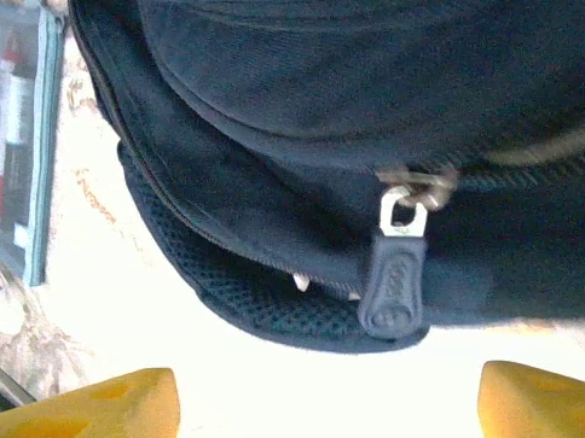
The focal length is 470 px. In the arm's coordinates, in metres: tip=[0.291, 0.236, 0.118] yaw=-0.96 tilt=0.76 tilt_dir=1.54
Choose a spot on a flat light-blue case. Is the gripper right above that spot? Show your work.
Flat light-blue case: at (17, 136)
Going straight down, the gripper lands at: (494, 299)
Error right in the picture: about -0.379 m
Error up in the picture: about 0.095 m
Picture right, in the arm's axes = (cos(yaw), sin(yaw)) = (cos(-0.96), sin(-0.96)) = (0.574, -0.819)
Picture up, in the arm's axes = (-sin(yaw), cos(yaw)) = (0.819, 0.574)
Move = error right * picture right + error up * picture up = -0.379 * (0.574, -0.819) + 0.095 * (0.819, 0.574) = (-0.140, 0.365) m
Goal = tip + move = (0.291, 0.236) + (-0.140, 0.365) = (0.151, 0.601) m
Distance to move = sqrt((-0.140)^2 + 0.365^2) = 0.391 m
Lined up (within 0.02 m)? 0.391 >= 0.02, so no
